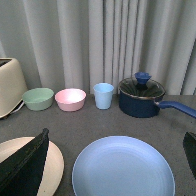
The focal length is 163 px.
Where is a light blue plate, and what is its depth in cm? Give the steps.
Pixel: (123, 167)
Edges: (73, 166), (169, 166)
Span in pixels = 169 - 73 = 96 px
True span ~ 22.2 cm
Distance = focal length * true span / span in pixels = 163 * 22.2 / 96 = 37.7 cm
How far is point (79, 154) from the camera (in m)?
0.434
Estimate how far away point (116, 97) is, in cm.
69.7
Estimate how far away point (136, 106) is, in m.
0.553
